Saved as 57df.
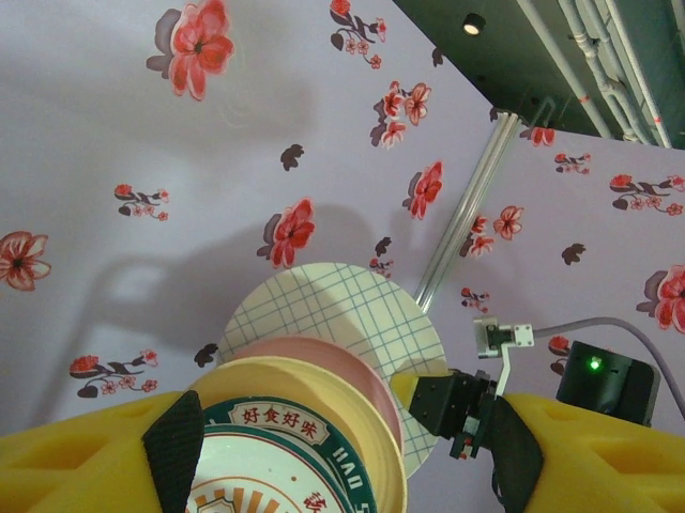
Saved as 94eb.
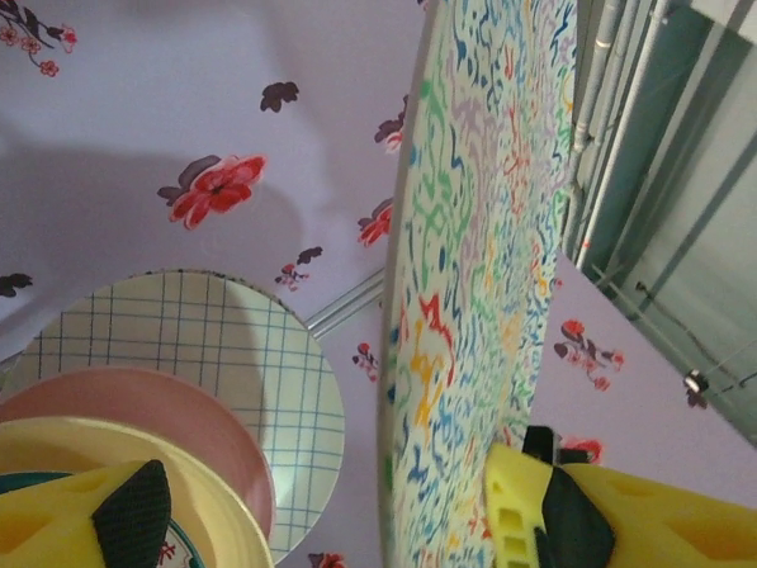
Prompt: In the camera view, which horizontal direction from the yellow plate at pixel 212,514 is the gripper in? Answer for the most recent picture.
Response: Right

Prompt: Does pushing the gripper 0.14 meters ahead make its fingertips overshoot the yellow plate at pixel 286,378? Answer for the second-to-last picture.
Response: No

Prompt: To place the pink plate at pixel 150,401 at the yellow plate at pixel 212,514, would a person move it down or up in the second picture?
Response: Down

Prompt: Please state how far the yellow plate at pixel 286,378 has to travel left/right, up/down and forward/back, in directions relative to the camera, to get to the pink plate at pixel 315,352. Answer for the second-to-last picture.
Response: 0.022 meters right; 0.016 meters up; 0.025 meters forward

